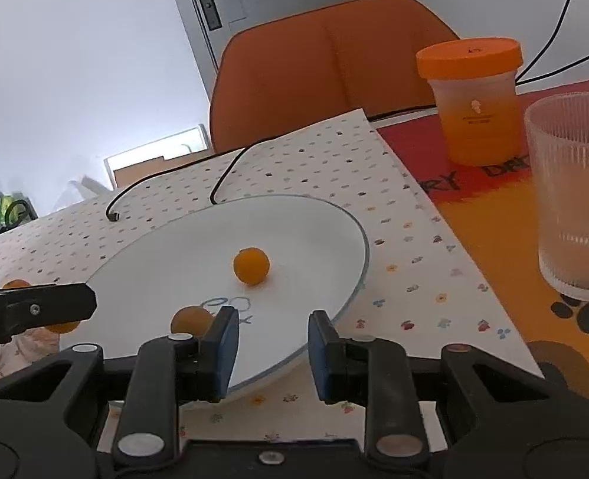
Prompt: Estimate the distance between the camera and the surface at [109, 104].
A. 879 mm B. 241 mm C. 461 mm D. 1677 mm
Response: D.

Prompt: Where along the depth axis is the surface at [547, 183], counting from the camera?
A. 671 mm B. 363 mm C. 197 mm D. 107 mm
Response: C.

Prompt: Work out which of the surface at [379, 15] and the surface at [478, 42] is closer to the camera.
A. the surface at [478, 42] B. the surface at [379, 15]
Response: A.

Prompt: Camera-to-surface at [205, 163] range?
A. 590 mm B. 221 mm C. 361 mm D. 135 mm
Response: A.

Prompt: In this picture, how far from the camera is the surface at [54, 232]?
A. 263 mm B. 540 mm
Response: B.

Prompt: Find the distance between the surface at [54, 232] and the surface at [478, 42].
A. 2060 mm B. 1079 mm C. 566 mm D. 296 mm
Response: C.

Prompt: What distance separates the surface at [149, 250] from the camera?
A. 615 mm B. 340 mm C. 1114 mm D. 2017 mm
Response: B.

